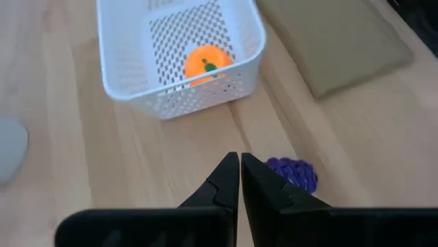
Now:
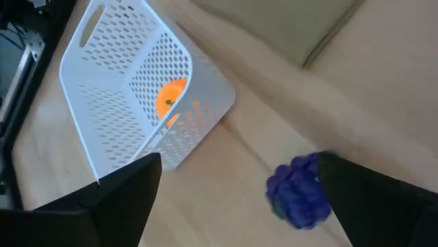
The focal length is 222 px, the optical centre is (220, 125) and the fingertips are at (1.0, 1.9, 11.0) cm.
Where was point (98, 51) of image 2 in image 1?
out of view
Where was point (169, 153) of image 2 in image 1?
[170, 105]
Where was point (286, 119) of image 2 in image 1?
[284, 126]
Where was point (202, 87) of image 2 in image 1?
[251, 66]
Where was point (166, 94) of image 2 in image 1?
[206, 53]
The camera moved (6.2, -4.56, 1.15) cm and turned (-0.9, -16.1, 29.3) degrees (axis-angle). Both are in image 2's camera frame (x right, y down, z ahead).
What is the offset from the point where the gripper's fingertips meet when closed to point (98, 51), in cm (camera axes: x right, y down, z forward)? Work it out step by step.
Match in image 1: out of view, so can't triangulate
Estimated depth ~ 28.3 cm
Right of the camera ~ -15.8 cm
Down from the camera ~ -9.6 cm
From the fingertips = (right, down, depth) - fingertips = (-15.8, -9.6, 28.3) - (1.0, 1.9, 11.0) = (-16.8, -11.5, 17.3) cm
Would the fingertips close on that exact spot? no
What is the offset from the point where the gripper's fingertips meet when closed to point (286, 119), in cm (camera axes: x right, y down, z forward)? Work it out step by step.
Match in image 1: (284, 126)
Lens distortion: small
With the camera's turn undone = (284, 126) rotated by (0.9, 16.1, -29.3) degrees = (347, 70)
Disparity in x = 347 - 286 = 61 px
Pixels from centre = 347 - 220 = 127 px
Depth = (focal length * move right - pixels from centre * move ahead) / disparity = (222 * 6.2 - 127 * 1.15) / 61 = (1376.4 - 146.05) / 61 = 1230.35 / 61 = 20.2 cm
Right of the camera = (x - centre x) * depth / focal length = (286 - 220) * 20.2 / 222 = 6.0 cm
Down from the camera = (y - centre y) * depth / focal length = (119 - 125) * 20.2 / 222 = -0.5 cm
From the fingertips = (right, down, depth) - fingertips = (6.0, -0.5, 20.2) - (1.0, 1.9, 11.0) = (5.0, -2.4, 9.2) cm
Would the fingertips close on that exact spot? no
